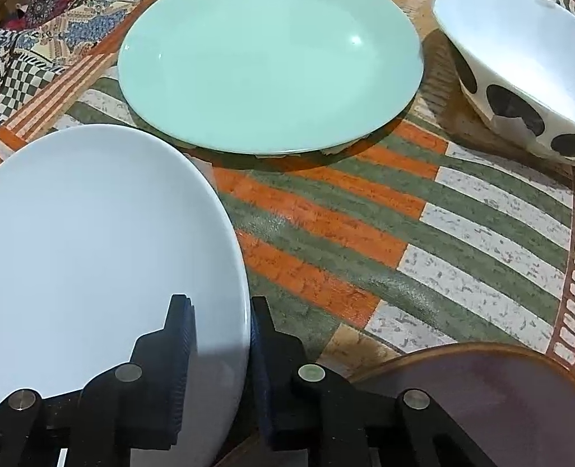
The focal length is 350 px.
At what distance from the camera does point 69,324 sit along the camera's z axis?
126mm

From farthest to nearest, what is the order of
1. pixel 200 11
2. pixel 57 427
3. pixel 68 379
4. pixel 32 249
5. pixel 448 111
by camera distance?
pixel 200 11 → pixel 448 111 → pixel 32 249 → pixel 68 379 → pixel 57 427

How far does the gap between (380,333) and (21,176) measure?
0.625 feet

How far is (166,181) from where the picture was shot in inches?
5.20

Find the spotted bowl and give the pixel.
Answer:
(543, 77)

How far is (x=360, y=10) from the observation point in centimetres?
19.7

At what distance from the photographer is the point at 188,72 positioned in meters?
0.185

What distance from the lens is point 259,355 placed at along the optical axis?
0.300ft

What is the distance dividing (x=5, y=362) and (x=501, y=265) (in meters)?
0.226

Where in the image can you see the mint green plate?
[268, 55]

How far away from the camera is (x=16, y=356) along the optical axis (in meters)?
0.120

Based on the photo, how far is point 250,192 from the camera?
15.0 centimetres

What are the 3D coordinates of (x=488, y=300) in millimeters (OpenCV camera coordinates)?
(78, 25, 114)

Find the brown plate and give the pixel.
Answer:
[498,419]

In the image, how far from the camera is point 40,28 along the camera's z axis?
0.371 m

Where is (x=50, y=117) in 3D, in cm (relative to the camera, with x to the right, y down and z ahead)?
(-18.7, -9.5, 22.1)

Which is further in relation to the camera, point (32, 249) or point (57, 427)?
point (32, 249)

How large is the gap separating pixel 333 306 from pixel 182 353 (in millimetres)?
58

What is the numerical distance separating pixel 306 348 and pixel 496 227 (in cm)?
9.3

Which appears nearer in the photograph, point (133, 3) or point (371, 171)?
point (371, 171)
